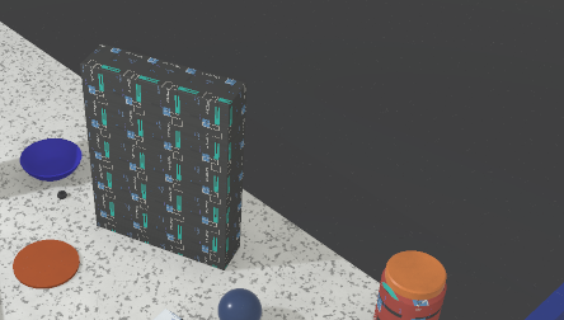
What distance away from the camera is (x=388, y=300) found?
108.4 centimetres

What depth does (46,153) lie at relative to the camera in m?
1.373

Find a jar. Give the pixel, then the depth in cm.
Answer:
(409,301), 106.6 cm

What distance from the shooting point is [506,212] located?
2.284 metres

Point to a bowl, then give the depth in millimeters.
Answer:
(51, 159), 1372 millimeters

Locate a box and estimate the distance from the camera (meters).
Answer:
[165, 153], 1.125 meters

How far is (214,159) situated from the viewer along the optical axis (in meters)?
1.099

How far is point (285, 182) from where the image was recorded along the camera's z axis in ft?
7.622

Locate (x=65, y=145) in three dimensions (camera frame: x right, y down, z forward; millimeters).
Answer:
(-341, -23, 1374)

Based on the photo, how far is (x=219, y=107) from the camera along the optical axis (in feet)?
3.432

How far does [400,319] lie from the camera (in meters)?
1.085

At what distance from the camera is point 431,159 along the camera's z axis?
2434 millimetres
